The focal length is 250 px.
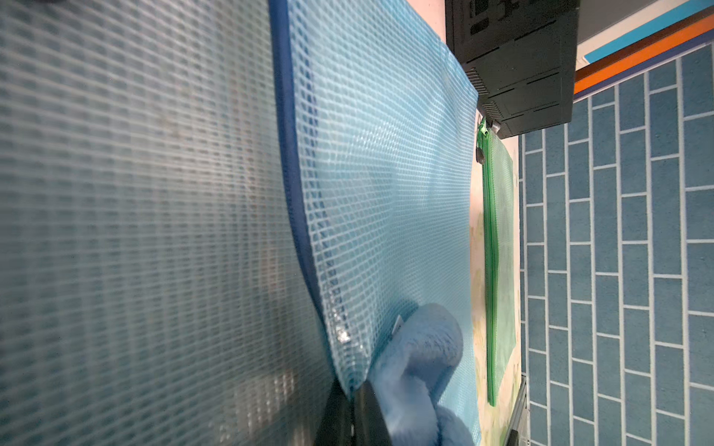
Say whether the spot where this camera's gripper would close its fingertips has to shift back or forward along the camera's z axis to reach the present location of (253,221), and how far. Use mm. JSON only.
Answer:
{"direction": "back", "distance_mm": 19}

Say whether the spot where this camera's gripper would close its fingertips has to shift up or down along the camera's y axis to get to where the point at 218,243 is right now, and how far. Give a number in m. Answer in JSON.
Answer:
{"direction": "up", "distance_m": 0.049}

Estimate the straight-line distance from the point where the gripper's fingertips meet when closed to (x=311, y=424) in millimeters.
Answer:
24

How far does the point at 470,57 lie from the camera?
0.217 metres

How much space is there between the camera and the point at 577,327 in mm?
579

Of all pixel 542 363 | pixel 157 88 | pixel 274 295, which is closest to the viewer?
pixel 157 88

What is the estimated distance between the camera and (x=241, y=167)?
7.2 cm

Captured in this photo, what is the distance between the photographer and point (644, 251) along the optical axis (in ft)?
1.664

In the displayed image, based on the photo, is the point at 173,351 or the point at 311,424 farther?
the point at 311,424

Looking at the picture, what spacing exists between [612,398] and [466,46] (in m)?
0.747

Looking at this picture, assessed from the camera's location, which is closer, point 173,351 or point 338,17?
point 173,351

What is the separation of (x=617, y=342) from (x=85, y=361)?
32.11 inches

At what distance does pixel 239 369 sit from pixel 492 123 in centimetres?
39.9

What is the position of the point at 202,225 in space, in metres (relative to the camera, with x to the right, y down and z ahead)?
(-0.039, -0.003, 0.066)

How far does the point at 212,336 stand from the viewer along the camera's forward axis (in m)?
0.070

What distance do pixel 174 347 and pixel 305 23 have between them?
0.094 metres

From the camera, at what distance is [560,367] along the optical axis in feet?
1.972

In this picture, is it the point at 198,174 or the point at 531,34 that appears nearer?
the point at 198,174

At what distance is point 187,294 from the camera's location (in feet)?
0.212

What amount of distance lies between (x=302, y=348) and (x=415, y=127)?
119 mm

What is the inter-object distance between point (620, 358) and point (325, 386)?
0.752m

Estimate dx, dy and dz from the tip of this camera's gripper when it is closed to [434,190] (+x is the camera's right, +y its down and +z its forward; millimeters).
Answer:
(57, -80, 74)

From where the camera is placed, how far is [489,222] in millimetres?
335

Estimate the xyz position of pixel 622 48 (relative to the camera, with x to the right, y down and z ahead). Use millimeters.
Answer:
(266, -172, 244)

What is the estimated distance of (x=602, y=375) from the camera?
0.551 meters

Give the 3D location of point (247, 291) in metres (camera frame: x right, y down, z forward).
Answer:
(-0.032, 0.016, 0.077)

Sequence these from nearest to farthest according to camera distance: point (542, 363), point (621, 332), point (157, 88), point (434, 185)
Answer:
point (157, 88) → point (434, 185) → point (621, 332) → point (542, 363)
